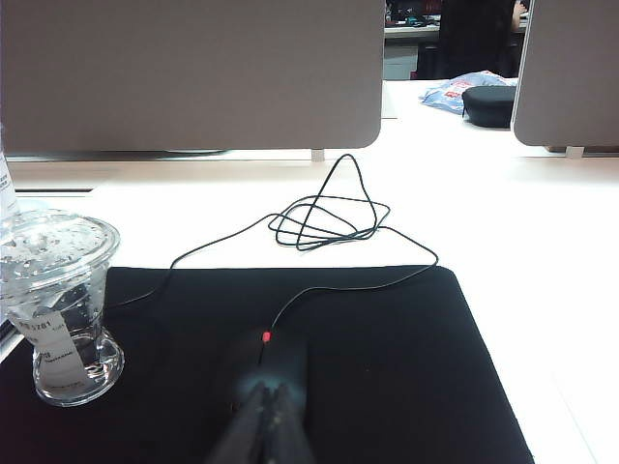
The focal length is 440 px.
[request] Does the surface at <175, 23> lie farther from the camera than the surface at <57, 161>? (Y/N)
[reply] N
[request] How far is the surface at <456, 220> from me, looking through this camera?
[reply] 51.5 cm
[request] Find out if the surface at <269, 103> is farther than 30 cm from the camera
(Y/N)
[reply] Y
